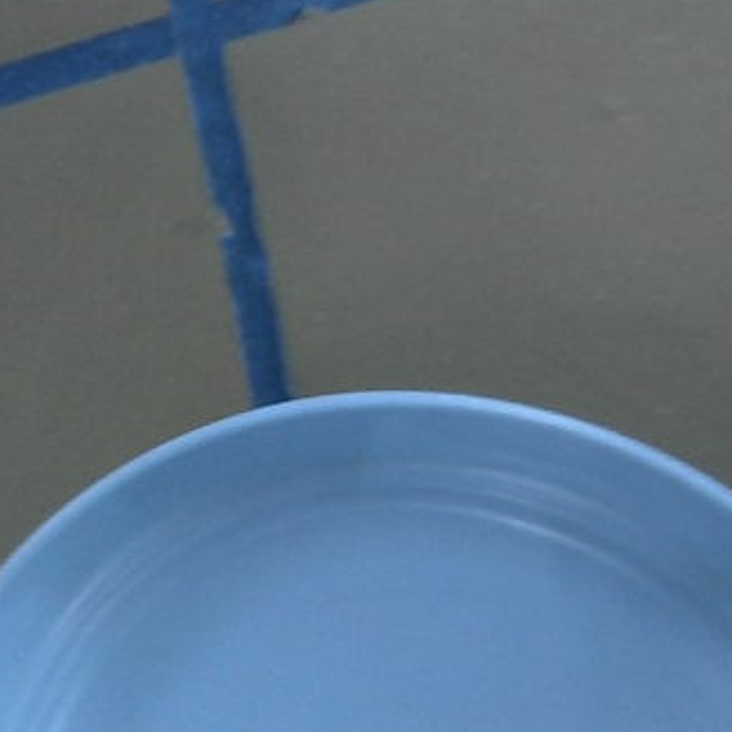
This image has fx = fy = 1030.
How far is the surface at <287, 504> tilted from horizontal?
29 deg

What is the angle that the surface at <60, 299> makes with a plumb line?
90 deg

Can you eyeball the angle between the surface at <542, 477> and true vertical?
54 deg

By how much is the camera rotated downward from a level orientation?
80 deg

